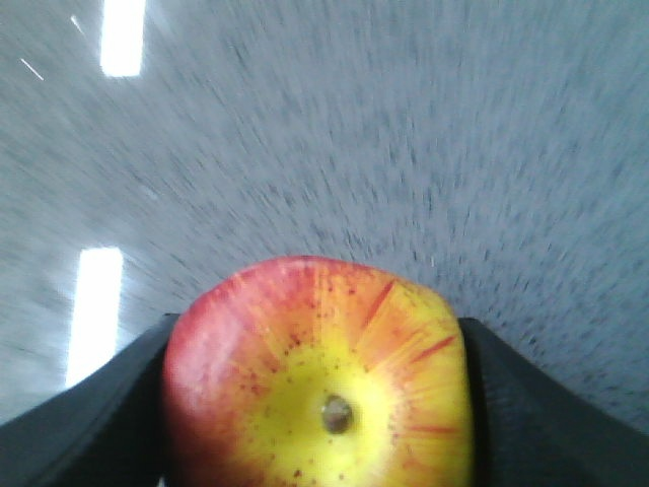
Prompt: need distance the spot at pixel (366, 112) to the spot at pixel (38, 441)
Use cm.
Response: 21.8cm

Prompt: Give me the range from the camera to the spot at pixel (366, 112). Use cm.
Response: 25.7cm

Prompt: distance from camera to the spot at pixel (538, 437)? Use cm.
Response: 7.1cm

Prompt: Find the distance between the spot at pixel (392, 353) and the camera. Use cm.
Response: 9.1cm

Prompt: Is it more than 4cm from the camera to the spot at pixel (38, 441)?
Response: Yes

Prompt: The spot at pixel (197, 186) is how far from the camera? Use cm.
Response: 25.2cm

